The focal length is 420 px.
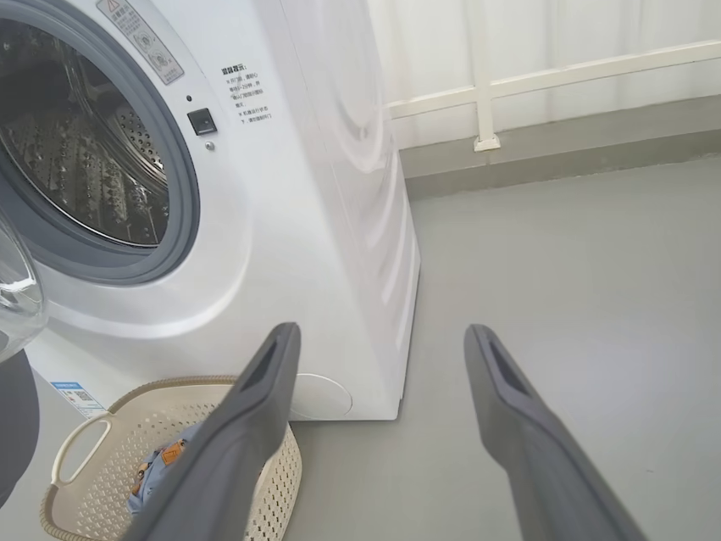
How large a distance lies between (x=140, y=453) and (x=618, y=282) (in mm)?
861

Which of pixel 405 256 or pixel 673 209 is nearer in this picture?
pixel 405 256

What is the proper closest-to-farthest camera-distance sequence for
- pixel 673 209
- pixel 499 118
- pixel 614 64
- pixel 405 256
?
pixel 405 256
pixel 673 209
pixel 614 64
pixel 499 118

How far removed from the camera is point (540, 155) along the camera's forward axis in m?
1.127

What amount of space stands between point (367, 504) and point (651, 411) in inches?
15.74

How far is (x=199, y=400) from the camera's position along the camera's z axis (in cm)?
62.4

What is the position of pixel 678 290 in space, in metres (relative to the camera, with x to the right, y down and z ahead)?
(0.544, 0.033, 0.692)

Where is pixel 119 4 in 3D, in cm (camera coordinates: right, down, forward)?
(-20.4, -22.5, 36.4)

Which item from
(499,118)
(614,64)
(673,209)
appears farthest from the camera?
(499,118)

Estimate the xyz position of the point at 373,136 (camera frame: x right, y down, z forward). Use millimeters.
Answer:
(18, -198, 631)

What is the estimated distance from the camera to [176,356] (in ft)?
1.958

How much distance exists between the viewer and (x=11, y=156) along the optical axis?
57.2cm

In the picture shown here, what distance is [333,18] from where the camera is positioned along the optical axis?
502mm

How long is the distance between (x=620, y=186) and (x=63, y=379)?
49.23 inches

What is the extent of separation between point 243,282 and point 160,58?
0.232m

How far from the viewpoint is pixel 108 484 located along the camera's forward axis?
0.568m

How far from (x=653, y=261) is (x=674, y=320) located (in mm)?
167

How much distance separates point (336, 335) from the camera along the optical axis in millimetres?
513

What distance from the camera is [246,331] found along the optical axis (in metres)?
0.539

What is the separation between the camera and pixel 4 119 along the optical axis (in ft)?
1.849

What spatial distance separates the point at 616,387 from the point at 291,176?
529 mm

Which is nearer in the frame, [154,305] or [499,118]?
[154,305]

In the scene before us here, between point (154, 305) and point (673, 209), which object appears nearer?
point (154, 305)
